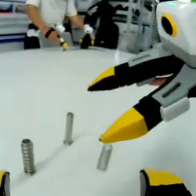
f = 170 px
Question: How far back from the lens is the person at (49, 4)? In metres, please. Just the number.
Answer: 1.291

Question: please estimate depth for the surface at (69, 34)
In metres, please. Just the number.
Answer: 1.600

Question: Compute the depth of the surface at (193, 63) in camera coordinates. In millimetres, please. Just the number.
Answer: 152

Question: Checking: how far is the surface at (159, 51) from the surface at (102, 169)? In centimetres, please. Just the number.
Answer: 18.9

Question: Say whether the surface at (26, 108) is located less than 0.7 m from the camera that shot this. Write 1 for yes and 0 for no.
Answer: 1

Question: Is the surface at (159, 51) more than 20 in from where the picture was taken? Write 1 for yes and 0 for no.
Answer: 0

